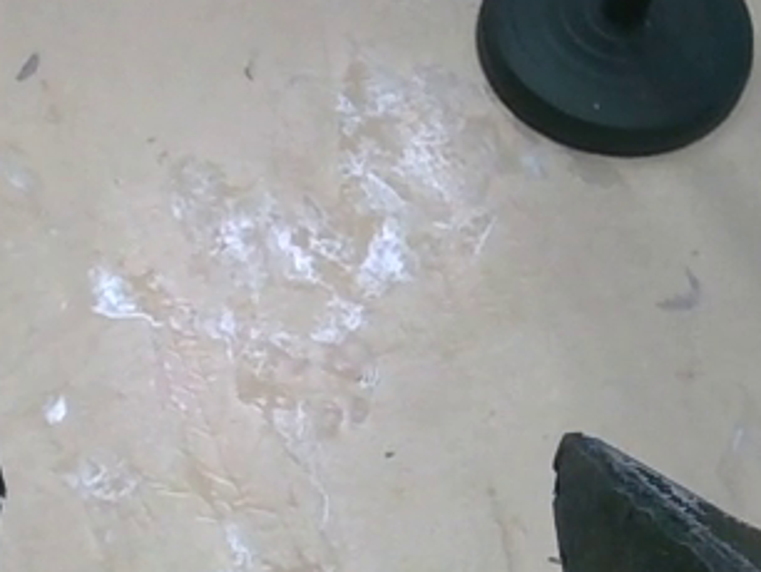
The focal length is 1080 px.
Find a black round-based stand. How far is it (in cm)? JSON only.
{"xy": [615, 90], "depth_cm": 41.5}
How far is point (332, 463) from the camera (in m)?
0.371
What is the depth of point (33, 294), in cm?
39.9
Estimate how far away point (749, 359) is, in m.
0.385
